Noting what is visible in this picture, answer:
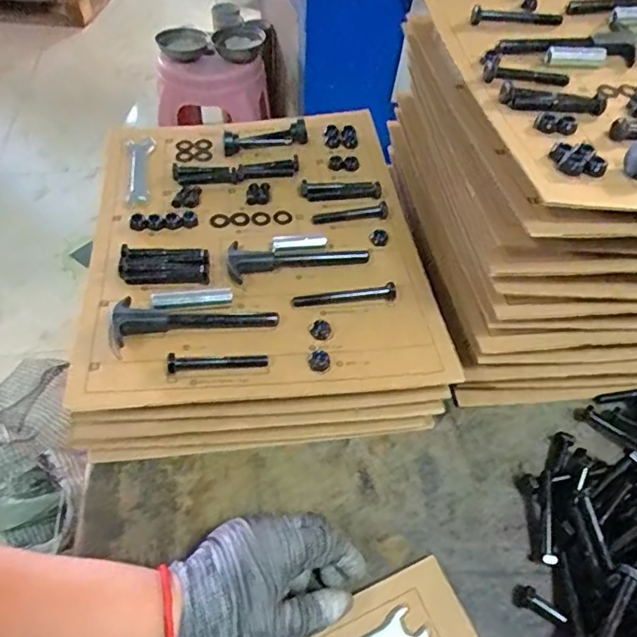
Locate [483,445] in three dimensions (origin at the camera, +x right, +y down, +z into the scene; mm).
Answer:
(150, 116, 498)

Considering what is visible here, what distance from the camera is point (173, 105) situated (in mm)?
1550

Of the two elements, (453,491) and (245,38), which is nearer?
(453,491)

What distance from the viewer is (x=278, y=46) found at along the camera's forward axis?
1.561 metres

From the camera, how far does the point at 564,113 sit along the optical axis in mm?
425

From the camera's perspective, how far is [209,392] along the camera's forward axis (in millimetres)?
408

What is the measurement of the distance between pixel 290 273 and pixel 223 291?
0.069 metres

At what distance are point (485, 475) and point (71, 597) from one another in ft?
1.089

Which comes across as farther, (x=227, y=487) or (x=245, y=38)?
(x=245, y=38)

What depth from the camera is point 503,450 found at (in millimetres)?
495

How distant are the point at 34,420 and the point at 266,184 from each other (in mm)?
666

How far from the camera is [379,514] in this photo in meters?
0.453

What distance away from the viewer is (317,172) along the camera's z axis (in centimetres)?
60.0

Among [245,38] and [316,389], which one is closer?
[316,389]

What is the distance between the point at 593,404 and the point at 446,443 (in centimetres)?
15.7

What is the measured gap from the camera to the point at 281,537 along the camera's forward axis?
1.226ft

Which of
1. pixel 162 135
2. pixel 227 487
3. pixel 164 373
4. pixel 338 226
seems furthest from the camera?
pixel 162 135

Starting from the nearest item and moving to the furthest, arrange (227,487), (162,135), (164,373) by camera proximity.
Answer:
(164,373), (227,487), (162,135)

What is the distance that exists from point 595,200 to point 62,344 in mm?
1464

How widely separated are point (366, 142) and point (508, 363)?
11.94 inches

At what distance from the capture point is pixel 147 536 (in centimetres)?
43.0

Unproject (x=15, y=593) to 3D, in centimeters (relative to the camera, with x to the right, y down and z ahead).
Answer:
(-18.4, 16.6, 33.1)

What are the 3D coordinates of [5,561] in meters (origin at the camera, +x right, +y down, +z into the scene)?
(-0.191, 0.148, 0.334)
